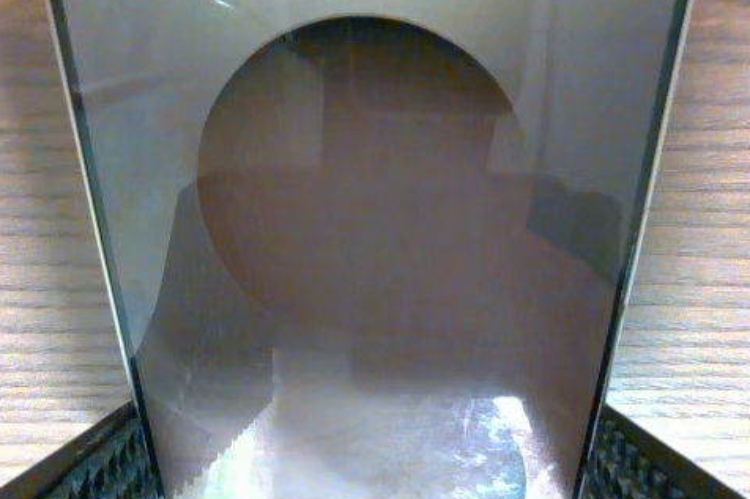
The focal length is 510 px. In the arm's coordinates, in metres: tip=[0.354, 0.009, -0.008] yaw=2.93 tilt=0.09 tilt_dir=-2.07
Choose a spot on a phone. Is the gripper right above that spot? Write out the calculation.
Phone: pixel (369, 134)
Spot straight below the gripper: (373, 432)
Offset right in the picture ≈ -0.002 m
Offset up in the picture ≈ 0.056 m
Picture right, in the arm's axes = (cos(yaw), sin(yaw)) = (cos(2.93), sin(2.93)) = (-0.978, 0.210)
Picture up, in the arm's axes = (-sin(yaw), cos(yaw)) = (-0.210, -0.978)
Move = offset right · picture right + offset up · picture up = -0.002 · (-0.978, 0.210) + 0.056 · (-0.210, -0.978) = (-0.010, -0.055) m
New position = tip + move = (0.354, 0.009) + (-0.010, -0.055) = (0.344, -0.046) m
Length of the move = √((-0.010)² + (-0.055)²) = 0.056 m
Lined up (within 0.02 m)? 0.056 ≥ 0.02, so no
